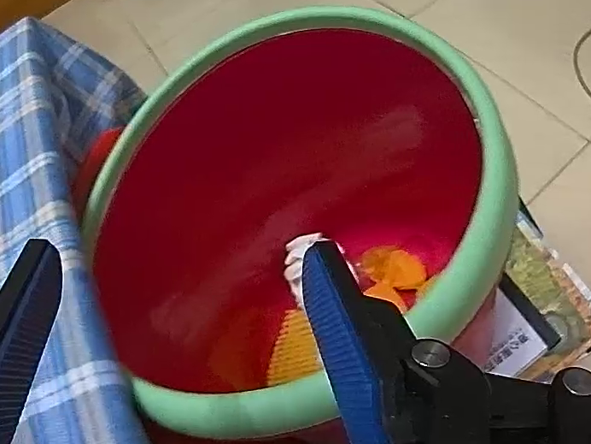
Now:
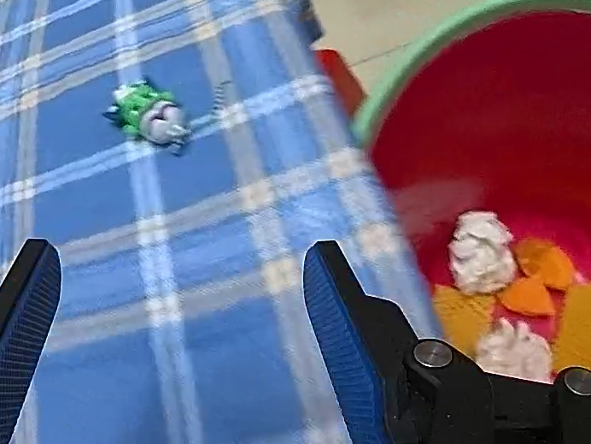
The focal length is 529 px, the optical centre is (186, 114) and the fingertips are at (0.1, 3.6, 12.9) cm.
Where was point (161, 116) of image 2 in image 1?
out of view
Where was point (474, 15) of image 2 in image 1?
[202, 59]
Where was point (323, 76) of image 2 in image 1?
[51, 152]
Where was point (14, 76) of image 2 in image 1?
out of view
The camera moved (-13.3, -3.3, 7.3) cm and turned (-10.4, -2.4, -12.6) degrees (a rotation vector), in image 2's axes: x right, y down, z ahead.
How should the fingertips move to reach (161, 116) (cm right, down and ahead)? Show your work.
Same point in image 1: out of view, so can't triangulate
Depth ≈ 24.4 cm
Right of the camera = (x - centre x) · depth / focal length = (161 - 186) · 24.4 / 529 = -1.2 cm
Down from the camera = (y - centre y) · depth / focal length = (116 - 114) · 24.4 / 529 = 0.1 cm
Offset = (right, down, depth) - fingertips = (-1.2, 0.1, 24.4) - (0.1, 3.6, 12.9) = (-1.3, -3.5, 11.5) cm
Between the fingers? no
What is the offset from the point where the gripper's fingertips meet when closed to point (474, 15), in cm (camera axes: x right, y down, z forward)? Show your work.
Same point in image 1: (202, 59)
Lens distortion: too large to triangulate
Depth ≈ 26.4 cm
Right of the camera ≈ 16.3 cm
Down from the camera ≈ -5.6 cm
Offset = (right, down, depth) - fingertips = (16.3, -5.6, 26.4) - (0.1, 3.6, 12.9) = (16.2, -9.2, 13.5) cm
Between the fingers? no
